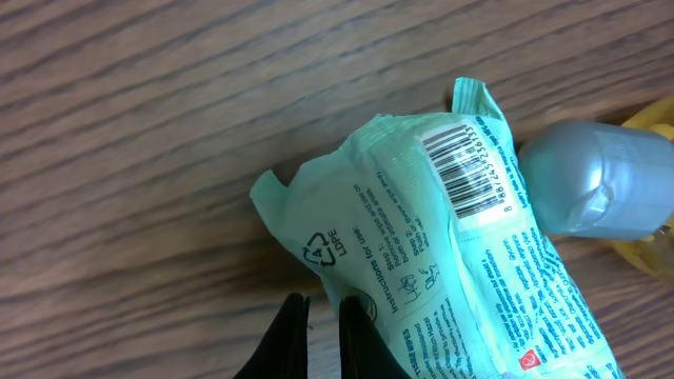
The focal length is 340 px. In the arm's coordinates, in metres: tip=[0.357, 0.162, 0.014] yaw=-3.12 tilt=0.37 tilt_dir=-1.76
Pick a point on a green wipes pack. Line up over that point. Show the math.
Green wipes pack: pixel (462, 262)
Spot straight below the gripper: (328, 286)
Error right in the image ≈ 0.031 m
Error up in the image ≈ 0.016 m
Image right, in the arm's axes = (cos(yaw), sin(yaw)) = (cos(-3.12), sin(-3.12)) = (-1.000, -0.022)
Image up, in the arm's axes = (-sin(yaw), cos(yaw)) = (0.022, -1.000)
Move = error right × image right + error up × image up = 0.031 × (-1.000, -0.022) + 0.016 × (0.022, -1.000) = (-0.031, -0.017) m
New position = tip + move = (0.357, 0.162) + (-0.031, -0.017) = (0.326, 0.145) m
Distance to move = √((-0.031)² + (-0.017)²) = 0.035 m
Lined up to begin with (within 0.02 m)? 0.035 ≥ 0.02, so no
